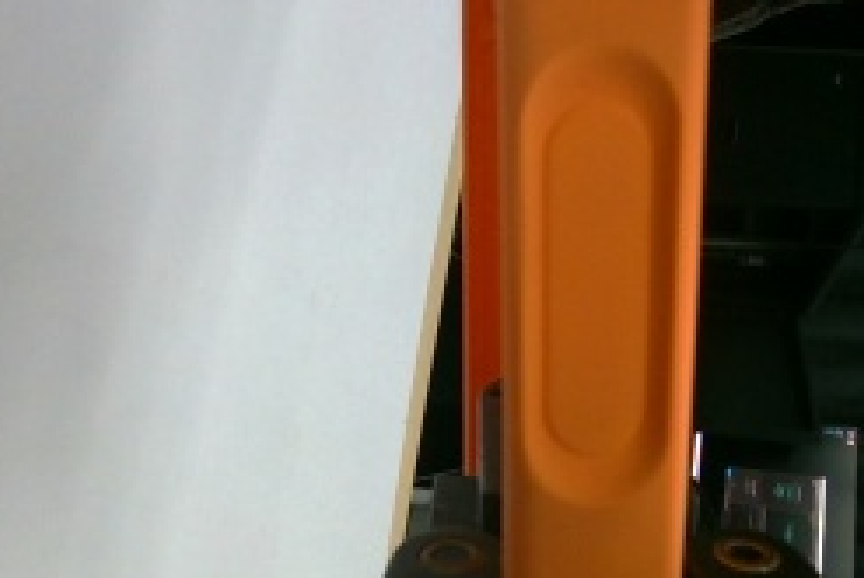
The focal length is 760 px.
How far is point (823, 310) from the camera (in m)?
2.07
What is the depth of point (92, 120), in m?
0.19
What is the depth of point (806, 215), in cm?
152.2
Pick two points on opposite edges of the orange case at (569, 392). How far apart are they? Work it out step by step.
True size ≈ 1.3 cm
Opposite edges: (505, 392), (687, 392)
Apparent size = 687 − 505 = 182 px
